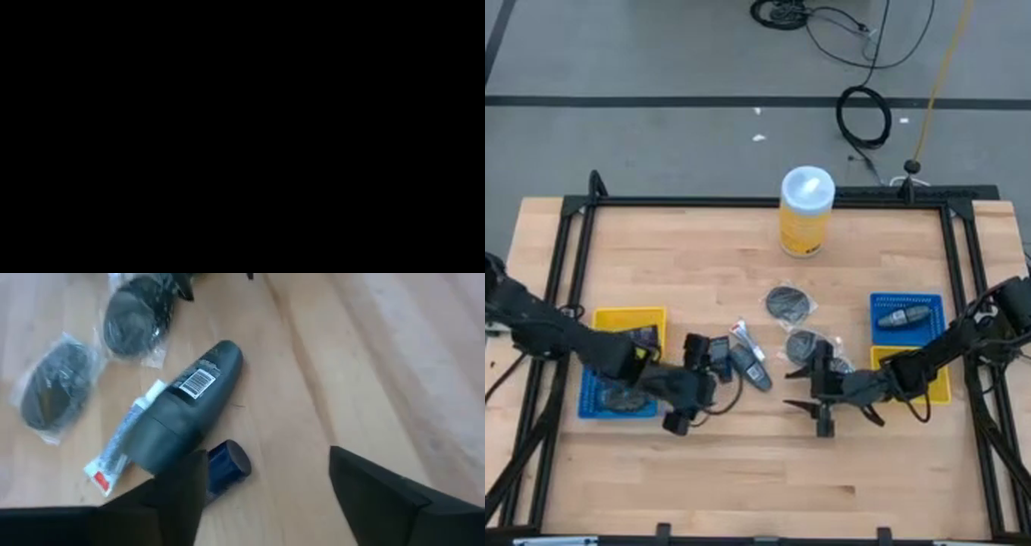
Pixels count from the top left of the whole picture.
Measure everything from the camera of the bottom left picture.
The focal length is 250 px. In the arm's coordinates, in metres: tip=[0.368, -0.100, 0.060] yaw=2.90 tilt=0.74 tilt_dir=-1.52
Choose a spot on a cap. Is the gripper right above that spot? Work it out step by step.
Cap: at (228, 465)
Spot straight below the gripper: (284, 472)
Gap right in the picture ≈ -0.032 m
Gap up in the picture ≈ 0.002 m
Picture right, in the arm's axes = (cos(yaw), sin(yaw)) = (cos(2.90), sin(2.90)) = (-0.971, 0.239)
Picture up, in the arm's axes = (-sin(yaw), cos(yaw)) = (-0.239, -0.971)
Move = gap right × picture right + gap up × picture up = -0.032 × (-0.971, 0.239) + 0.002 × (-0.239, -0.971) = (0.031, -0.010) m
Target = tip + move = (0.368, -0.100) + (0.031, -0.010) = (0.399, -0.110) m
Length of the move = √(0.031² + (-0.010)²) = 0.033 m
Lined up (within 0.02 m)? 0.033 ≥ 0.02, so no
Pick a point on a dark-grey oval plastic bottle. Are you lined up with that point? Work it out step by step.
Dark-grey oval plastic bottle: at (183, 404)
Spot straight below the gripper: (284, 472)
Gap right in the picture ≈ -0.061 m
Gap up in the picture ≈ 0.043 m
Picture right, in the arm's axes = (cos(yaw), sin(yaw)) = (cos(2.90), sin(2.90)) = (-0.971, 0.239)
Picture up, in the arm's axes = (-sin(yaw), cos(yaw)) = (-0.239, -0.971)
Move = gap right × picture right + gap up × picture up = -0.061 × (-0.971, 0.239) + 0.043 × (-0.239, -0.971) = (0.049, -0.056) m
Target = tip + move = (0.368, -0.100) + (0.049, -0.056) = (0.417, -0.156) m
Length of the move = √(0.049² + (-0.056)²) = 0.074 m
Lined up (within 0.02 m)? 0.074 ≥ 0.02, so no
